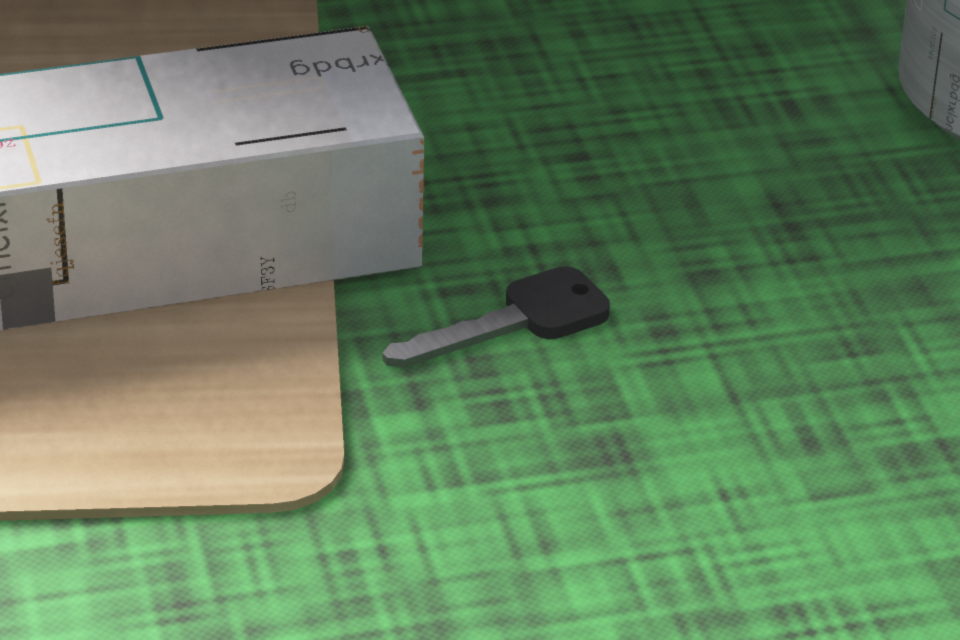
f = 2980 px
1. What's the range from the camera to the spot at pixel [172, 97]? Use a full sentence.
The camera sees the spot at pixel [172, 97] at a depth of 64.7 centimetres.
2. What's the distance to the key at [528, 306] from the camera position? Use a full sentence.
The distance from the camera to the key at [528, 306] is 64.9 centimetres.
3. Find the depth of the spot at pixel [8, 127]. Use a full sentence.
Along the camera's viewing axis, the spot at pixel [8, 127] is 63.6 centimetres out.
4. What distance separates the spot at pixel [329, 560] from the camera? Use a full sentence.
Seen from the camera, the spot at pixel [329, 560] lies at a depth of 58.6 centimetres.
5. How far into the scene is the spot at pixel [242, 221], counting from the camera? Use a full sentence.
From the look of it, the spot at pixel [242, 221] is 63.8 centimetres from the camera.
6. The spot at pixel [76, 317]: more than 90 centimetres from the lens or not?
Nope.
